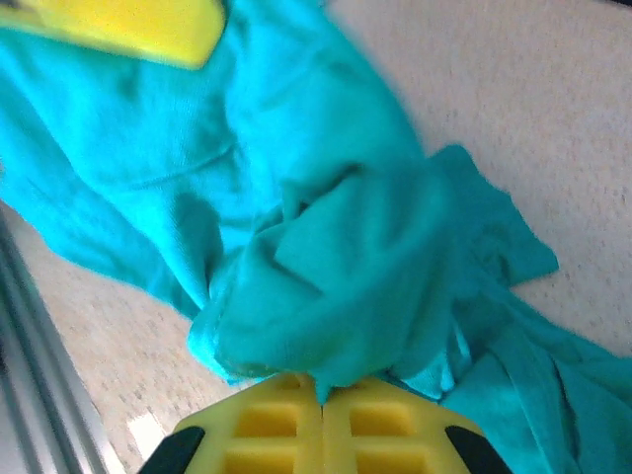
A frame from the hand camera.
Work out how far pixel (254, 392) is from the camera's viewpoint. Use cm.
approx. 8 centimeters
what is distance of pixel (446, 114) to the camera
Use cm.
approx. 41 centimeters
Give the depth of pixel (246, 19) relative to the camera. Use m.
approx. 0.09 meters
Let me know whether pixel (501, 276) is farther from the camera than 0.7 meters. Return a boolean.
false
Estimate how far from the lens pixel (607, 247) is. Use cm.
approx. 31 centimeters
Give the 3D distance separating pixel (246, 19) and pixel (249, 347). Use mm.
approx. 76 millimeters
